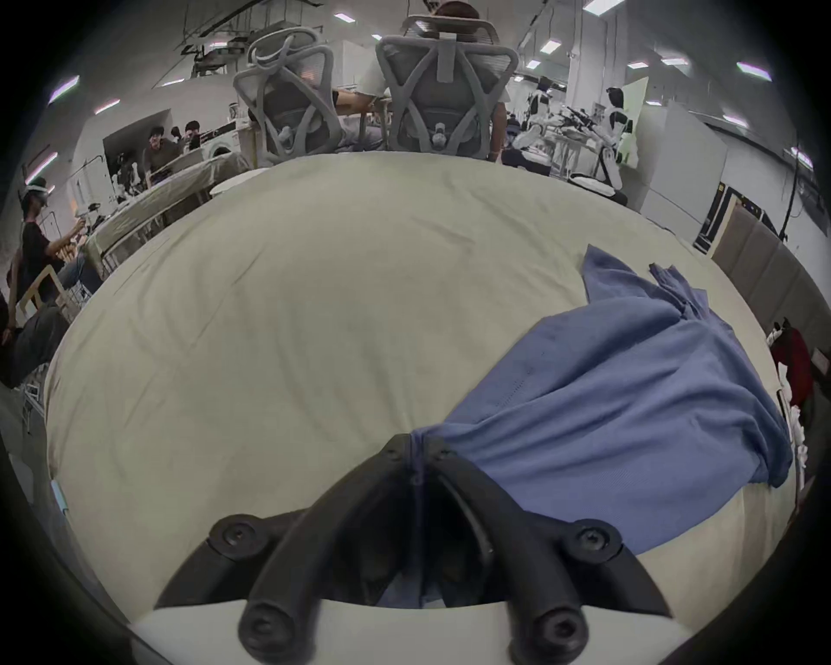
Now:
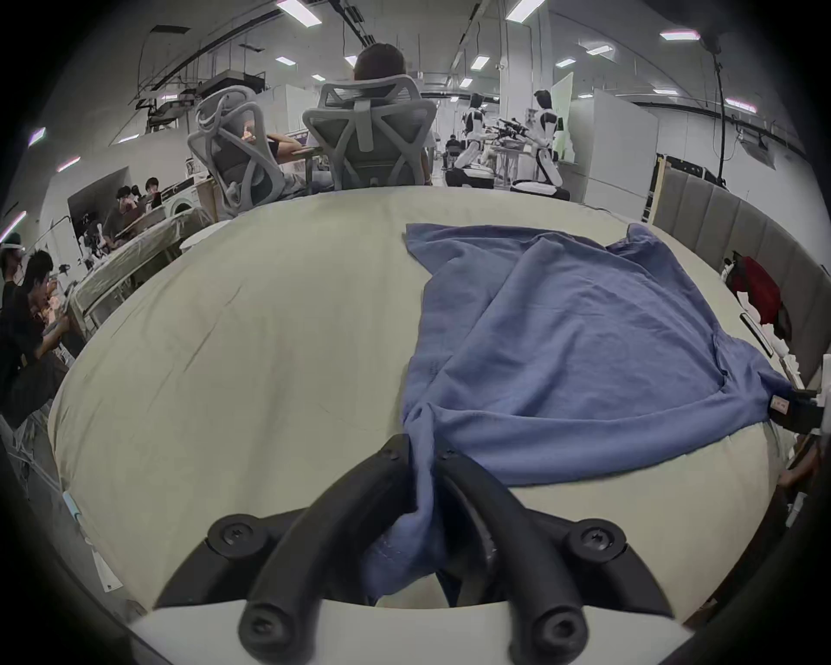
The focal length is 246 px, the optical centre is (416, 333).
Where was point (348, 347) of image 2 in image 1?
[389, 388]
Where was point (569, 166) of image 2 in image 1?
[630, 171]
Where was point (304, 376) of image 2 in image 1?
[322, 424]
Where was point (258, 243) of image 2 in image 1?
[290, 199]
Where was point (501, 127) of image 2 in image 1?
[567, 116]
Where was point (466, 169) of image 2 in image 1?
[524, 151]
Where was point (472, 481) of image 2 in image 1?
on the gripper
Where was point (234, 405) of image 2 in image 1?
[228, 445]
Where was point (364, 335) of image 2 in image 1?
[413, 372]
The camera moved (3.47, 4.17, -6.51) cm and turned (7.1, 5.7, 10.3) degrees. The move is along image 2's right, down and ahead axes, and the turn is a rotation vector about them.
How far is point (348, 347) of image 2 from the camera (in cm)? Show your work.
Match in image 1: (389, 388)
Lens distortion: small
Corrected for the turn = (389, 388) rotated by (-7.1, -5.7, -10.3) degrees = (376, 428)
Shift in y = 428 - 347 = 81 px
Pixels from centre = 428 - 333 = 95 px
Depth = (focal length × move down - pixels from centre × move ahead) / shift = (246 × 4.17 - 95 × (-6.51)) / 81 = (1025.82 - (-618.45)) / 81 = 1644.27 / 81 = 20.3 cm
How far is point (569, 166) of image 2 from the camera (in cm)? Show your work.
Match in image 1: (630, 171)
Lens distortion: too large to triangulate
Depth by eye ≈ 244.5 cm
